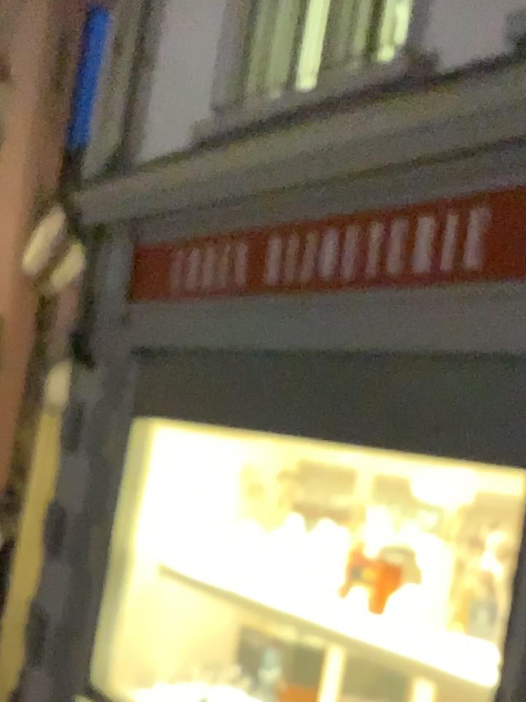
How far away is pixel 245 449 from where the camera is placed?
4612 mm

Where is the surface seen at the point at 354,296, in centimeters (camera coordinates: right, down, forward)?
(31, -18, 408)

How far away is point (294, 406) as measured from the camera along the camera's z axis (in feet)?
14.3

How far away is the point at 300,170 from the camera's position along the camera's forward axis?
418 cm

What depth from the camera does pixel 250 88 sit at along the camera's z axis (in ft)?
15.5

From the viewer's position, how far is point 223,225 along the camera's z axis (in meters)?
4.95

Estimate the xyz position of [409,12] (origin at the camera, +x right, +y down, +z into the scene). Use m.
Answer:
(0.49, -1.13, 4.06)

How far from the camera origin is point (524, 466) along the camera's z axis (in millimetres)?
3289

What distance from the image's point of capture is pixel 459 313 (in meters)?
3.60

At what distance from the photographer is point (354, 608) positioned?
4828 mm

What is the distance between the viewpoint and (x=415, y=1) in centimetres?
406
